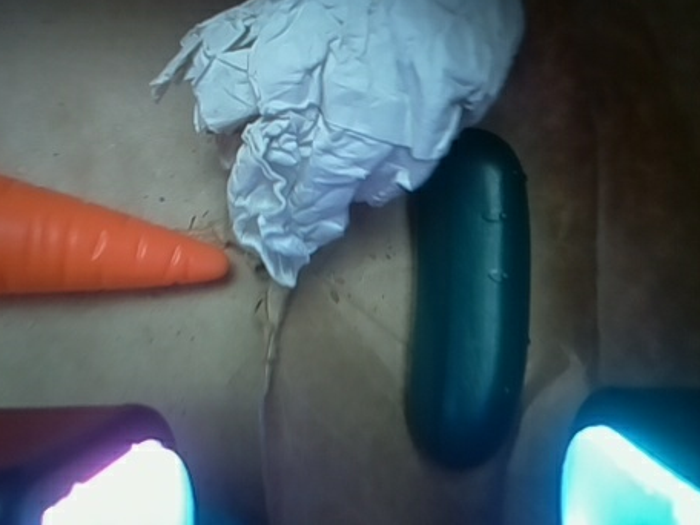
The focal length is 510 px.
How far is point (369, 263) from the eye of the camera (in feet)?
0.38

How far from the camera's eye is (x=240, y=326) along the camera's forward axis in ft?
0.35

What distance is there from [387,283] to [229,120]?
0.06 m

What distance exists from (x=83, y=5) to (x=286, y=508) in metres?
0.12

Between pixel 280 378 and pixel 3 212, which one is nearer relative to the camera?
pixel 3 212

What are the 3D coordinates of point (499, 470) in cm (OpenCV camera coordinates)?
(3.6, 5.0, 11.9)

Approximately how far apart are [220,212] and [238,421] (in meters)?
0.04

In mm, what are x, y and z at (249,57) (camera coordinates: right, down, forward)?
(-14, -29, 71)

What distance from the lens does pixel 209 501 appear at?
0.341ft

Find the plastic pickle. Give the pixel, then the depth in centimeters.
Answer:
(467,298), 10.6 centimeters

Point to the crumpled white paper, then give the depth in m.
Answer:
[349, 77], 0.068 m

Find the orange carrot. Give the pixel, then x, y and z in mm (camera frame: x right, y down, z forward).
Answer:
(20, 244), at (-57, -3, 85)

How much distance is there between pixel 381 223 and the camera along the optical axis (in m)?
0.12

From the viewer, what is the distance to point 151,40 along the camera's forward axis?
10.6 centimetres

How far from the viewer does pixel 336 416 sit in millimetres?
113

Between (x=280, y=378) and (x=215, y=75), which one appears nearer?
(x=215, y=75)

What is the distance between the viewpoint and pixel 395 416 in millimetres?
116

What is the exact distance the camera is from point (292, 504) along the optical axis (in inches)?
4.30

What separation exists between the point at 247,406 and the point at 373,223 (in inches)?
1.93
